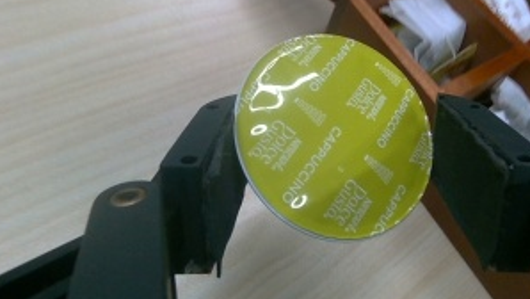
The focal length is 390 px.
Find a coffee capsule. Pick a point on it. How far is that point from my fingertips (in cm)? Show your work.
Where the fingertips would meet: at (335, 125), depth ≈ 11.4 cm
Coffee capsule: at (331, 136), depth ≈ 9.2 cm
Ahead = object depth - fingertip depth = 9.2 - 11.4 = -2.2 cm
Right of the fingertips ≈ -0.3 cm
Down from the fingertips ≈ 0.1 cm
Distance = sqrt(ahead^2 + right^2 + down^2) = sqrt((-2.2)^2 + (-0.3)^2 + 0.1^2) = 2.2 cm
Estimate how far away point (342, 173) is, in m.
0.09
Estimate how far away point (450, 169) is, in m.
0.09
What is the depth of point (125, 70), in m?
0.19
